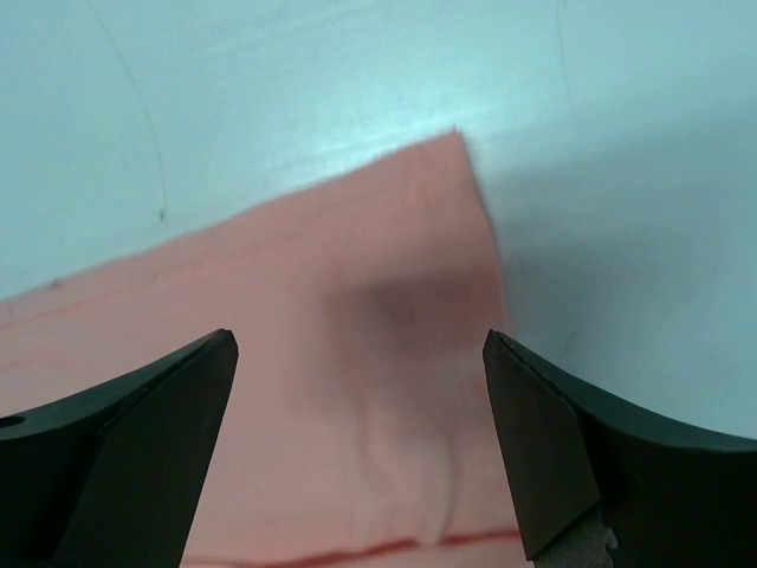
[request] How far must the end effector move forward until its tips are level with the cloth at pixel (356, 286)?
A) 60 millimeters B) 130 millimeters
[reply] A)
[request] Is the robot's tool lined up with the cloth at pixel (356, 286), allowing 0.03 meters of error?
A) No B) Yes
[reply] A)
